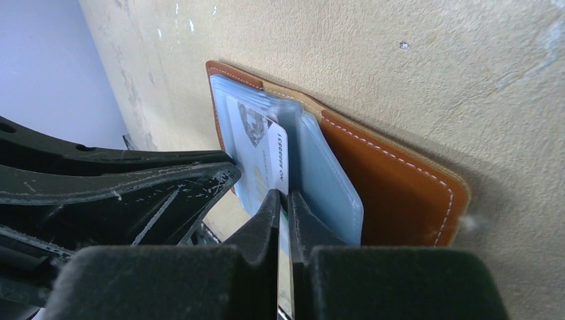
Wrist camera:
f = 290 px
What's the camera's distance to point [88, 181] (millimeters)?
133 millimeters
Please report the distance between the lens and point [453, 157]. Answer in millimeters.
84 millimeters
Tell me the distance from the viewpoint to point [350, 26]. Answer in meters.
0.095 meters
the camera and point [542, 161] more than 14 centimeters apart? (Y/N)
N
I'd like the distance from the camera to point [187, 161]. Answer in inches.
6.6 inches
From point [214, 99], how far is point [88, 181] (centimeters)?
7.7 centimeters
